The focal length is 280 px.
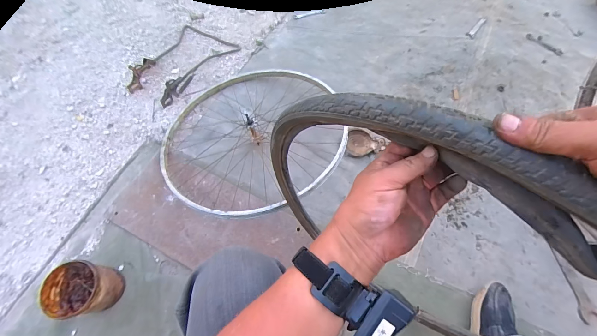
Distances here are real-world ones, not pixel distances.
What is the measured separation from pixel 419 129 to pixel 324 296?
170 millimetres

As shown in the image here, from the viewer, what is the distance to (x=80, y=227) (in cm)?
82.0

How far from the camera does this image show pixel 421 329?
71.4cm

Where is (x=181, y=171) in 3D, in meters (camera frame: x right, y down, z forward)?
(-0.353, 0.010, 0.844)

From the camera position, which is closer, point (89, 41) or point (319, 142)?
point (319, 142)

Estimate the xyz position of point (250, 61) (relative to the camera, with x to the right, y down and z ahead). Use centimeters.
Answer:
(-18.6, -41.5, 108.6)

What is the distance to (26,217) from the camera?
0.826m

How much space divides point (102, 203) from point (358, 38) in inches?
43.37

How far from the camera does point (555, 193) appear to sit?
206 mm

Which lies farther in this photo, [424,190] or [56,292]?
[56,292]

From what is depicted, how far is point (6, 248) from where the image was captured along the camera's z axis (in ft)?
2.614

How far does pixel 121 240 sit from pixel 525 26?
5.707 ft

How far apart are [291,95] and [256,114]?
0.488 feet

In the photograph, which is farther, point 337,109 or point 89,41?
point 89,41

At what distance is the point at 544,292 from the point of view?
74.8 cm

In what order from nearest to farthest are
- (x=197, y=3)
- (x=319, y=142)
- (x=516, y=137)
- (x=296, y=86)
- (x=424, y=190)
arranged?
(x=516, y=137) < (x=424, y=190) < (x=319, y=142) < (x=296, y=86) < (x=197, y=3)

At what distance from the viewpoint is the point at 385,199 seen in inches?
10.00

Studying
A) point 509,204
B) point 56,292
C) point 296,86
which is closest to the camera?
point 509,204

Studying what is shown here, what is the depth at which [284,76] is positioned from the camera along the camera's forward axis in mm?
1025

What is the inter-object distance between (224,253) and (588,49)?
5.302 ft

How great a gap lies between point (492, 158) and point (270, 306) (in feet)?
0.744

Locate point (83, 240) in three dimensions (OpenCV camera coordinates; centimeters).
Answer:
(-61.9, 20.9, 80.3)

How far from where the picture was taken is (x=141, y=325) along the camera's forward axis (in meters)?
0.706
